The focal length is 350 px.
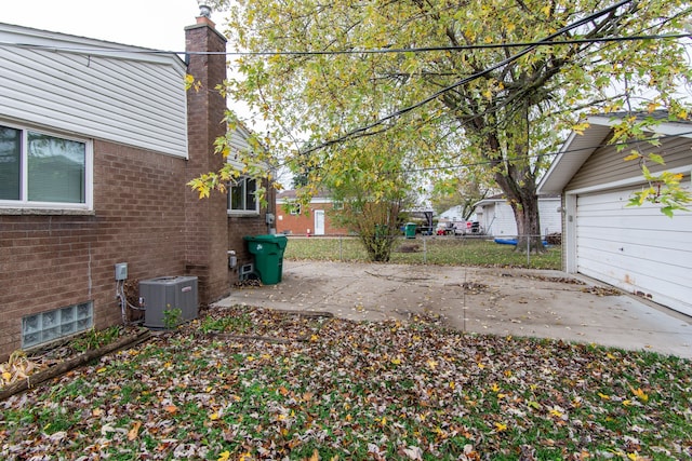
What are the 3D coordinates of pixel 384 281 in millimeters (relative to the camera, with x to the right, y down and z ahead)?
(952, 1260, 8594)

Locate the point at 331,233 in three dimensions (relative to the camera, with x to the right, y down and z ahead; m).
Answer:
(-1.10, 0.24, 26.03)

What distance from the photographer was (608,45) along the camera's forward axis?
4.41 metres

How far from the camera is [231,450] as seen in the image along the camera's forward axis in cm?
239

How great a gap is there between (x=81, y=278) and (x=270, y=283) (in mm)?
4040

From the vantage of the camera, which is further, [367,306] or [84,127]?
[367,306]

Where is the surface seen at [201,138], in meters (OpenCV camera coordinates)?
(-2.48, -1.58, 5.95)

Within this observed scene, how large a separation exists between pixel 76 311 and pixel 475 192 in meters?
29.5

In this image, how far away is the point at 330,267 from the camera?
11.1m

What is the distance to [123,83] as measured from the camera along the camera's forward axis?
16.0 feet

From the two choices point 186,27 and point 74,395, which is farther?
point 186,27

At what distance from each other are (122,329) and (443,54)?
24.9 ft

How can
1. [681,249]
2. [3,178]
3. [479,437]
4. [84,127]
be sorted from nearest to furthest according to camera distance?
[479,437] < [3,178] < [84,127] < [681,249]

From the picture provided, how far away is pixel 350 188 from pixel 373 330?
6365 millimetres

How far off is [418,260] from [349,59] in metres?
8.01

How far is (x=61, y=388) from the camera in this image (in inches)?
124

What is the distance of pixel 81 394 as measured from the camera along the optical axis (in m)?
3.06

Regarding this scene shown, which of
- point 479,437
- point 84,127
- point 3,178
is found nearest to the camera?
point 479,437

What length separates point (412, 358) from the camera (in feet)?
12.9

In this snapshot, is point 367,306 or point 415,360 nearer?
point 415,360

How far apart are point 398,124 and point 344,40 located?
2.06 m

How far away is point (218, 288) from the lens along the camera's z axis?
6.37 metres

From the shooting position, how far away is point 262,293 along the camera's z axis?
712 centimetres
